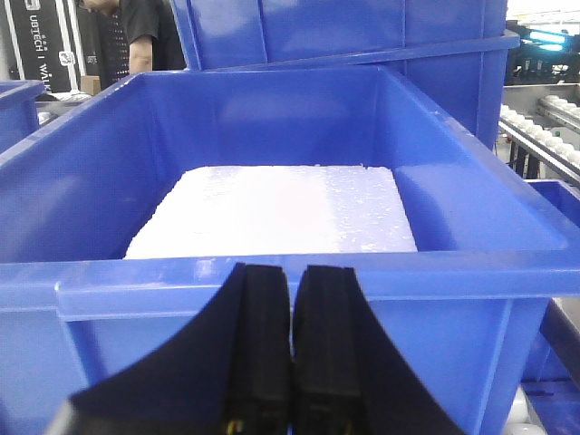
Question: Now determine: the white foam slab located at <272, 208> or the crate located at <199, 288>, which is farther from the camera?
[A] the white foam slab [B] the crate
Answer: A

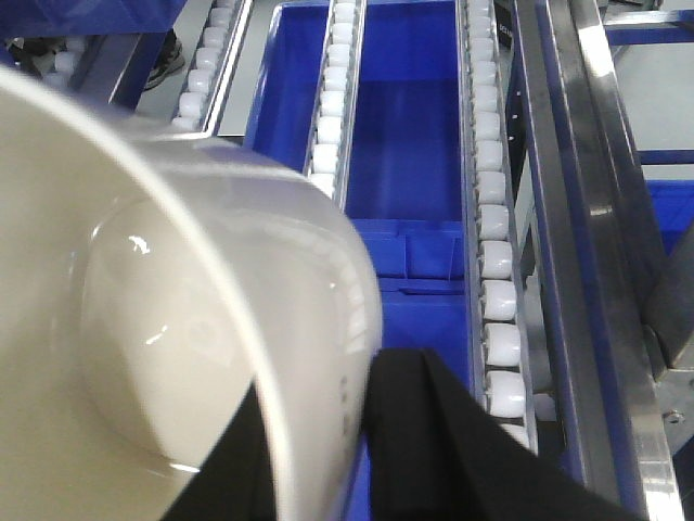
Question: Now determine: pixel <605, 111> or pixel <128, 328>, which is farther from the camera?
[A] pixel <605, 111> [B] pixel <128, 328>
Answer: A

